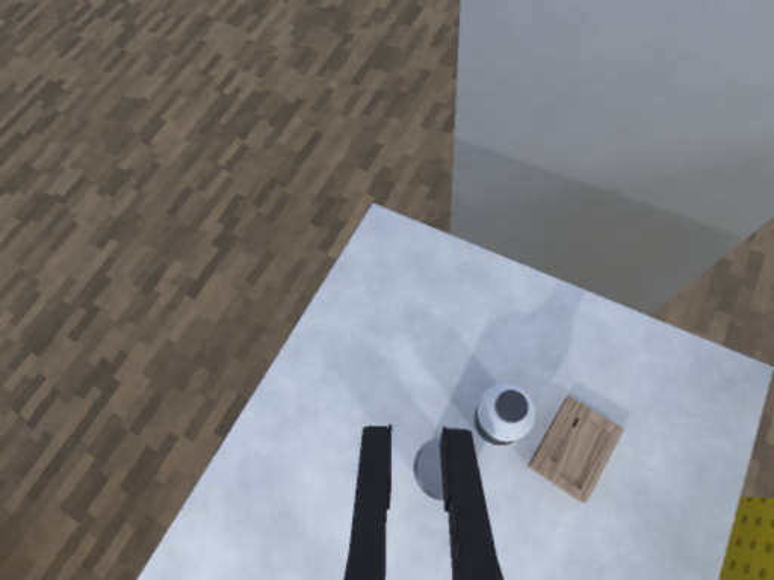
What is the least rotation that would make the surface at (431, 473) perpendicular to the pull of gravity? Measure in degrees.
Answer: 0
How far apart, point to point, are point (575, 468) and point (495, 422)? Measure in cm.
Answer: 13.4
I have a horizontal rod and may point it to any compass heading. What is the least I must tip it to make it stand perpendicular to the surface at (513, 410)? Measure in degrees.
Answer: 90
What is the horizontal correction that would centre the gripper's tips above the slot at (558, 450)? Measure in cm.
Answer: 14.1
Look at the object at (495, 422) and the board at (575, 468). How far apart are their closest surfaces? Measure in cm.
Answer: 2.4
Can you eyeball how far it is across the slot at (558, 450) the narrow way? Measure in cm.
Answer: 1.1
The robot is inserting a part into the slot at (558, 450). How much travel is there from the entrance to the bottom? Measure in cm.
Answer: 0.4
